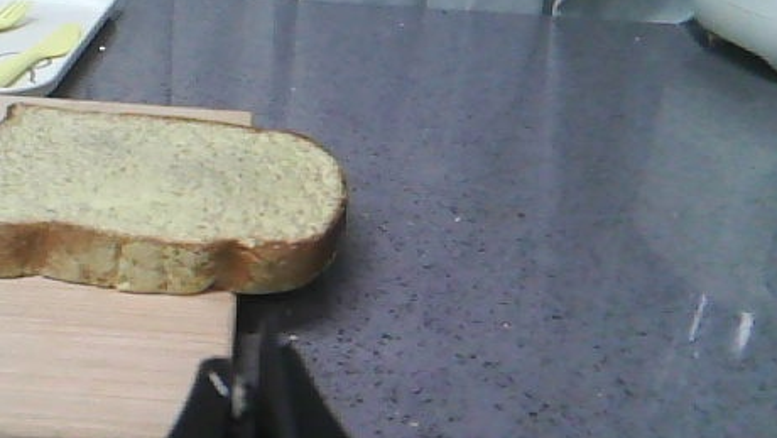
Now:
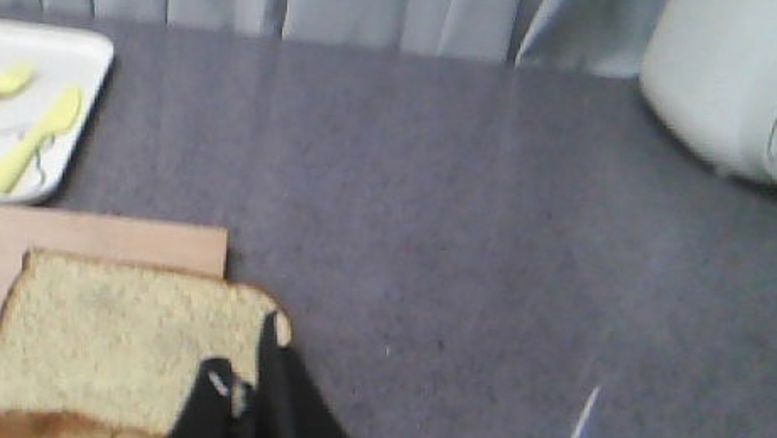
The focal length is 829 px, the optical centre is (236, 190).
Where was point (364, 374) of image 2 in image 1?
[430, 238]
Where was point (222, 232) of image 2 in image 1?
[245, 113]
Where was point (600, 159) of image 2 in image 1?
[667, 79]
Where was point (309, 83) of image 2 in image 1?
[332, 29]
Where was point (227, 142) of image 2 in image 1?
[245, 66]
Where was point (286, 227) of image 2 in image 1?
[319, 125]
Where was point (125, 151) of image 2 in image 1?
[131, 71]
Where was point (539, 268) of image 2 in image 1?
[623, 155]
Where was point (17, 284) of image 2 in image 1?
out of view
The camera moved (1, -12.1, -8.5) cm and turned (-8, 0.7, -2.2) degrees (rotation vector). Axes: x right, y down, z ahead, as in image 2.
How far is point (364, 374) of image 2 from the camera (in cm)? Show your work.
In image 1: (430, 238)
Lens distortion: small
With the camera's turn undone = (430, 238) rotated by (8, -0.7, 2.2) degrees = (420, 129)
Parallax in y = 129 − 374 = -245 px
Pixels from centre = 129 − 190 = -61 px
Depth = (focal length × move down − pixels from centre × move ahead) ÷ parallax = (829 × (-12.1) − (-61) × (-8.5)) ÷ (-245) = (-10030.9 − 518.5) ÷ (-245) = -10549.4 ÷ (-245) = 43.1 cm
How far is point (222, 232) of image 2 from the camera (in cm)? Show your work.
In image 1: (245, 113)
Lens distortion: small
With the camera's turn undone = (245, 113) rotated by (8, -0.7, 2.2) degrees = (240, -6)
Parallax in y = -6 − 232 = -238 px
Pixels from centre = -6 − 190 = -196 px
Depth = (focal length × move down − pixels from centre × move ahead) ÷ parallax = (829 × (-12.1) − (-196) × (-8.5)) ÷ (-238) = (-10030.9 − 1666) ÷ (-238) = -11696.9 ÷ (-238) = 49.1 cm
